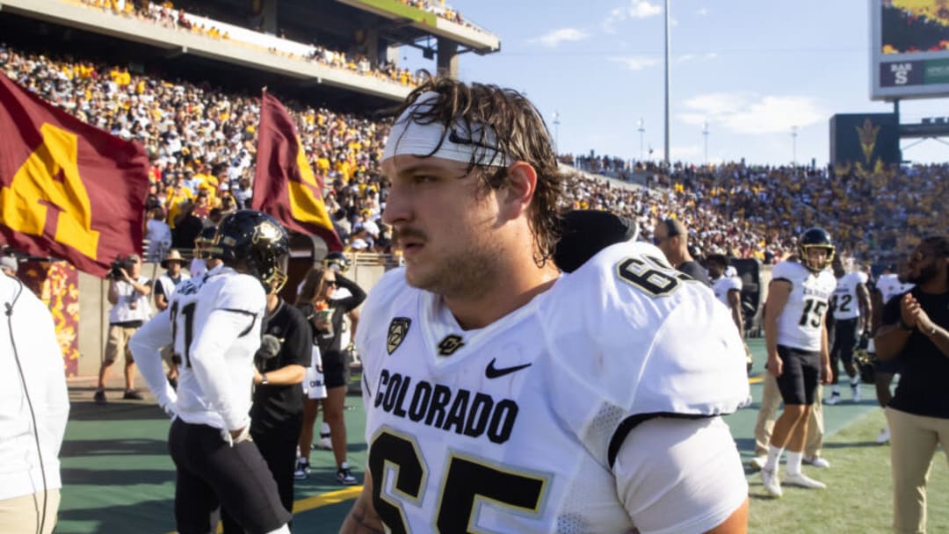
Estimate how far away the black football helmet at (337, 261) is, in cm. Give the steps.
Edge pixels: (324, 261), (350, 261)
Real size ≈ 25.7 cm
Size in the image = 350 − 324 = 26 px
Focal length ≈ 750 px
Distance = focal length × real size / size in the image = 750 × 25.7 / 26 = 741.3 cm
